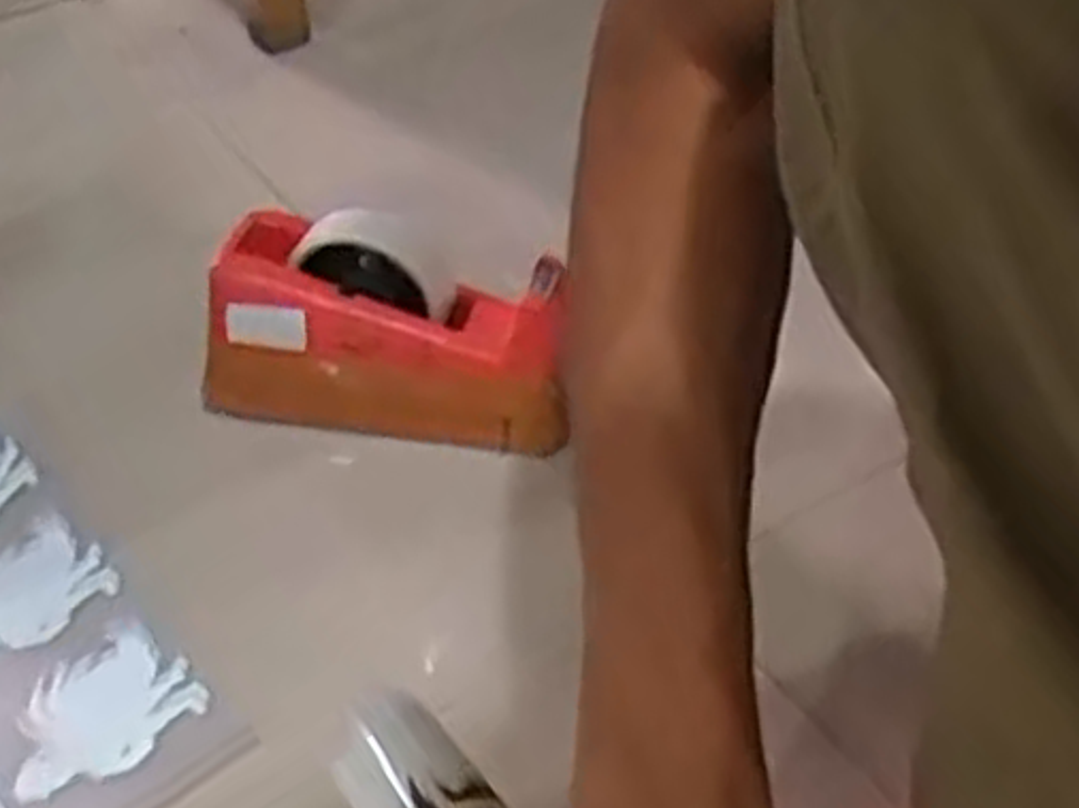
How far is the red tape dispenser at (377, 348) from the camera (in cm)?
76.5
